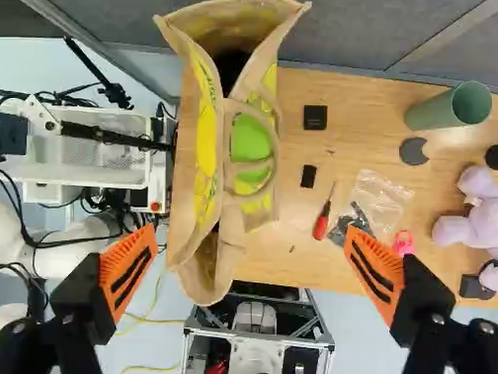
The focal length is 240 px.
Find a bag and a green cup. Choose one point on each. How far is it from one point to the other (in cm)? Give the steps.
Bag: pixel (228, 39), depth ≈ 46.8 cm
Green cup: pixel (463, 105), depth ≈ 51.4 cm
Offset in the image plane ≈ 52.8 cm
Depth offset = 51.4 - 46.8 = 4.6 cm
Total distance = √(offset in the image plane² + depth offset²) = √(52.8² + 4.6²) = 53.0 cm
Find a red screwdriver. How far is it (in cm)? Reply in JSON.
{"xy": [321, 224], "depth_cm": 63.2}
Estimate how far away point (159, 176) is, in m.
0.85
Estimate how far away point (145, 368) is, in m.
1.43
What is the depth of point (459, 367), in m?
0.10
